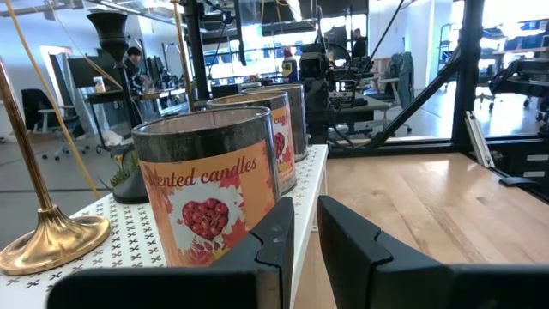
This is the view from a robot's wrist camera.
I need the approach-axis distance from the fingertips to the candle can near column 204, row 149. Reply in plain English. 1.7 centimeters.
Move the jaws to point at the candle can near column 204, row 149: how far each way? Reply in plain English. The offset is 4.1 centimeters to the left and 1.7 centimeters up.
